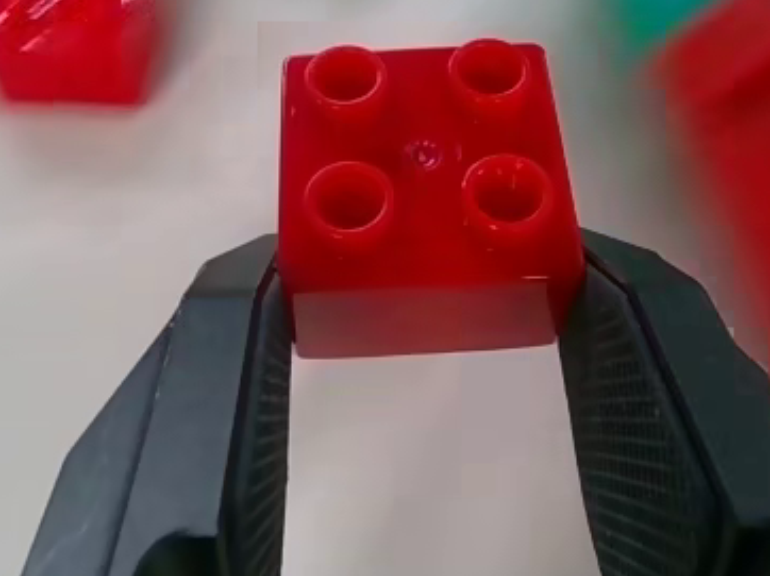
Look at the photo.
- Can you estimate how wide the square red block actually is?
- Approximately 3cm
